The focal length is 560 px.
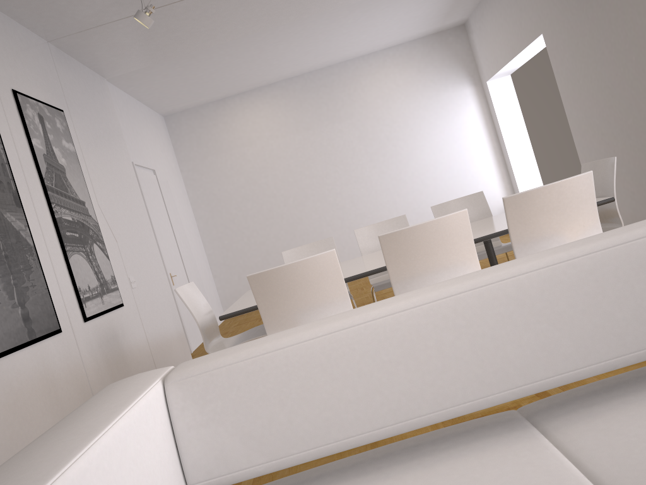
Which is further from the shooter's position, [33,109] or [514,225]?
[33,109]

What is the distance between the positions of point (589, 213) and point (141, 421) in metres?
2.55

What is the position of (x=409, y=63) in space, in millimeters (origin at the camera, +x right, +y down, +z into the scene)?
(1428, -2752, 9211)

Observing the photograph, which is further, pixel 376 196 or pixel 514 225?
pixel 376 196

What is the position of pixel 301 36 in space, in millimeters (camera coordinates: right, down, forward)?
(-280, -2569, 7422)

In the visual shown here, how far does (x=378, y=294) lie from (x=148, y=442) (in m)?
6.03

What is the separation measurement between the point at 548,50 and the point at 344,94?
11.4 ft

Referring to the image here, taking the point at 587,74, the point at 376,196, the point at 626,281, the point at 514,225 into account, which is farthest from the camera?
the point at 376,196

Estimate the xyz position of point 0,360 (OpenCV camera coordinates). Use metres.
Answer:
(-1.75, 0.70, 3.05)

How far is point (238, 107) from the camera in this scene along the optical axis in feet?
30.3

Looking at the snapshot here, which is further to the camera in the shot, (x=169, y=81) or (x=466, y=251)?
(x=169, y=81)

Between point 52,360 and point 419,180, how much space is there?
22.3ft

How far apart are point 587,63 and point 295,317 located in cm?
471

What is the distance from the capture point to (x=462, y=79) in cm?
921

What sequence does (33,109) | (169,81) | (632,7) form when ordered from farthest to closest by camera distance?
1. (169,81)
2. (632,7)
3. (33,109)

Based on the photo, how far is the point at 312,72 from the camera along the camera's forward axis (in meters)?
9.22

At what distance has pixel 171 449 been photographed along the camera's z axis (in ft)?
3.81

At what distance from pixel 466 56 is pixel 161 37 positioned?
214 inches

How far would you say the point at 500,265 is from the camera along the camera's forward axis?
4.25 feet

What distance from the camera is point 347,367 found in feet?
3.90

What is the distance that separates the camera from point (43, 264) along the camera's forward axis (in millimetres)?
3777

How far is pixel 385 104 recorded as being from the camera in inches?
363

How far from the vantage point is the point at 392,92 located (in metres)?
9.22
